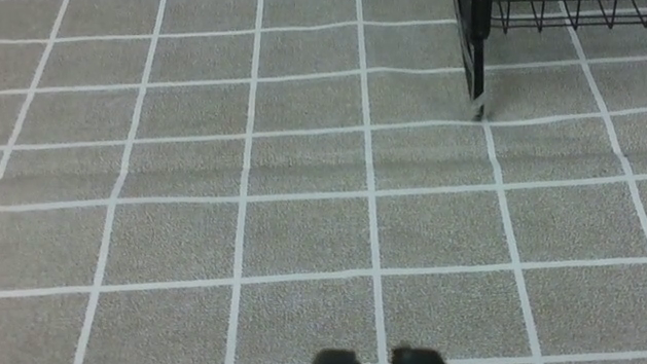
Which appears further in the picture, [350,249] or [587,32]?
[587,32]

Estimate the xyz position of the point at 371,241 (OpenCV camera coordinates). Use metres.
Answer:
(0.017, 0.021, 0.327)

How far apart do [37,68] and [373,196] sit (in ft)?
0.557

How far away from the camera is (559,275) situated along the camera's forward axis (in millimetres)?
312

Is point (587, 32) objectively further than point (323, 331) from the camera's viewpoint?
Yes

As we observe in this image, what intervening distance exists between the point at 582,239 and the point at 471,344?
65 mm

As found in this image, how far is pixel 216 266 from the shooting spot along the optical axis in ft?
1.047

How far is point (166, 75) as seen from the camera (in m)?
0.410

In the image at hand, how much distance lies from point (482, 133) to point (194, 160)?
0.115 m

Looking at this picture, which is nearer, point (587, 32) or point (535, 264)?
point (535, 264)

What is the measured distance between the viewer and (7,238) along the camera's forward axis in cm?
33.4

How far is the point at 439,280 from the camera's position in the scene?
31.2 centimetres

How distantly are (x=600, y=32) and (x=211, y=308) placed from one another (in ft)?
0.767

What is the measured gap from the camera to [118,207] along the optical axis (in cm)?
34.5

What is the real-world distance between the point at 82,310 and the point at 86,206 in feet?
0.169

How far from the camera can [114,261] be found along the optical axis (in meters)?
0.322

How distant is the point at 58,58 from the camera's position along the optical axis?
0.422 metres

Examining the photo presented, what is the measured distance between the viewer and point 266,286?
0.312 metres

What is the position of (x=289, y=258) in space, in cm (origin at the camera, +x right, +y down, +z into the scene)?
(-1.2, 2.7, 32.2)

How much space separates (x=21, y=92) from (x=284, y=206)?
13.7 centimetres

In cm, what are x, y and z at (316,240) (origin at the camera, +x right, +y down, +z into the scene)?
(-0.3, 2.1, 32.8)
